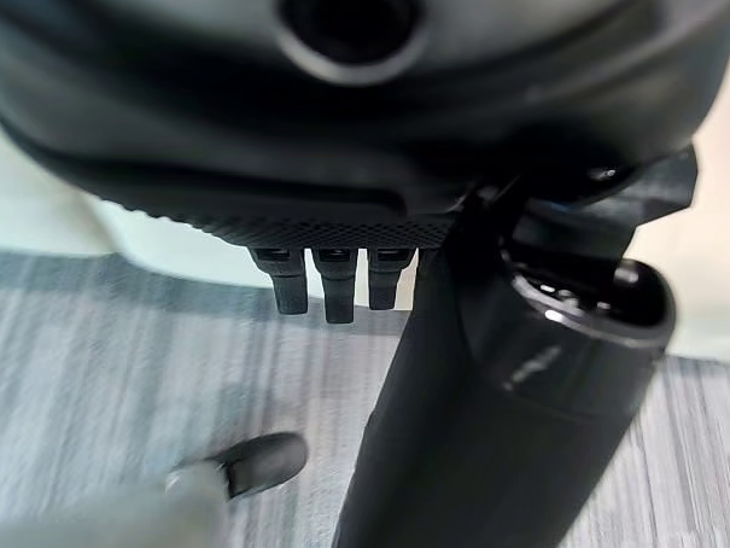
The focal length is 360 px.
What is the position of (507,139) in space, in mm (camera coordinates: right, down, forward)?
(21, -20, 55)

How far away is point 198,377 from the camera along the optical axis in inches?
22.11

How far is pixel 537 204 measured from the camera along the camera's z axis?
0.06 meters

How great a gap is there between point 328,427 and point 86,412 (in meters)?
0.35

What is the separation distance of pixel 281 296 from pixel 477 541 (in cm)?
10.3

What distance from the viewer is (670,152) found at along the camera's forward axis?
0.06 metres

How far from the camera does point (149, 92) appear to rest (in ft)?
0.17

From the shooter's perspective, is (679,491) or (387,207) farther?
(679,491)

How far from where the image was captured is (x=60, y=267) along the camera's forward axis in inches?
21.49

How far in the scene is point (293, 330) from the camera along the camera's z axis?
1.998 feet

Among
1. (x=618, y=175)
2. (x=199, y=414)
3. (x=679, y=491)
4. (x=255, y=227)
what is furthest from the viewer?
(x=679, y=491)

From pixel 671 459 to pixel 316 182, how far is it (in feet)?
3.77

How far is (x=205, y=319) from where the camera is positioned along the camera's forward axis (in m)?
0.58

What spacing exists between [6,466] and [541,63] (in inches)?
28.52

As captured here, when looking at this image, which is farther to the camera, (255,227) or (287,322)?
(287,322)

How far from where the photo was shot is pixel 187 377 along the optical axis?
1.834 ft

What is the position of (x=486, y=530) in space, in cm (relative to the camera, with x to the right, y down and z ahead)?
(2.6, 5.4, 7.5)

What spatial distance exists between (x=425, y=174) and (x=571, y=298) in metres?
0.03

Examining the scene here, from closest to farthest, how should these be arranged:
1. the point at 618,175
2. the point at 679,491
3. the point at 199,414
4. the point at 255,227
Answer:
the point at 618,175, the point at 255,227, the point at 199,414, the point at 679,491

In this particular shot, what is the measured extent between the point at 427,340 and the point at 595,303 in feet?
0.10

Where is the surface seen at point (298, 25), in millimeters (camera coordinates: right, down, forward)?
(-8, -30, 46)

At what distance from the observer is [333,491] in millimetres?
578

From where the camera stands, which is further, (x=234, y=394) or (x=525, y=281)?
(x=234, y=394)
